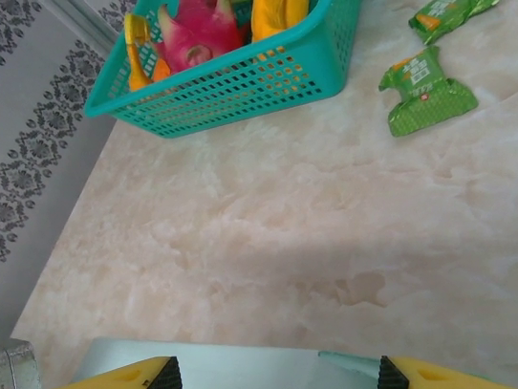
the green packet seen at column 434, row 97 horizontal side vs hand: Right
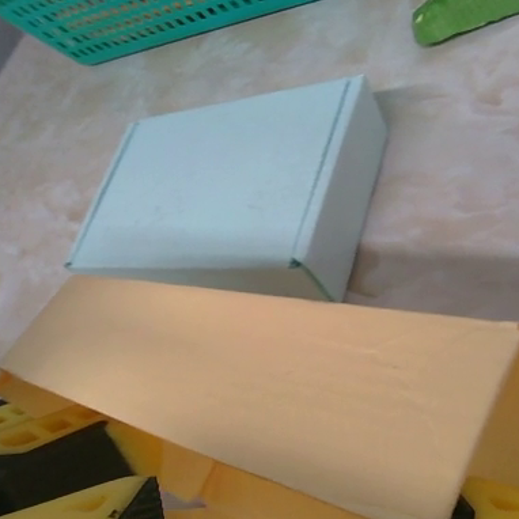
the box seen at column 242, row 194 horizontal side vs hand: Left
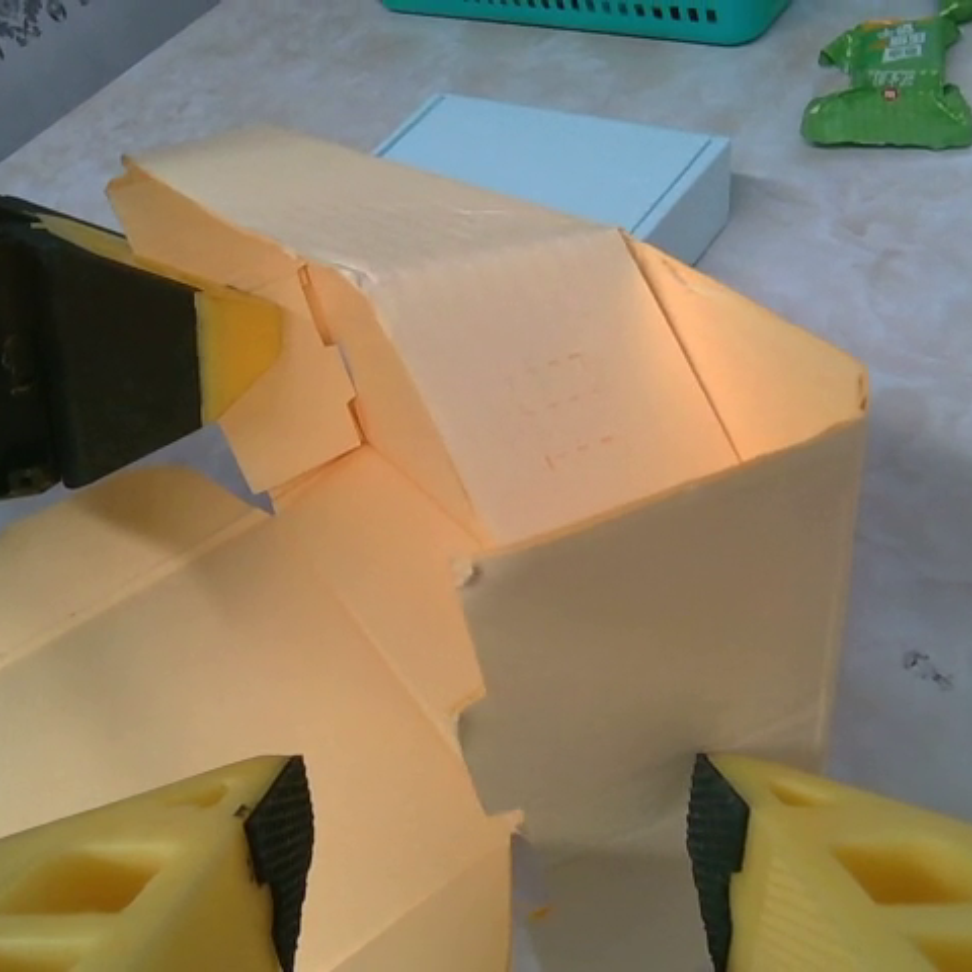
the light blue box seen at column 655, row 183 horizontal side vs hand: Right
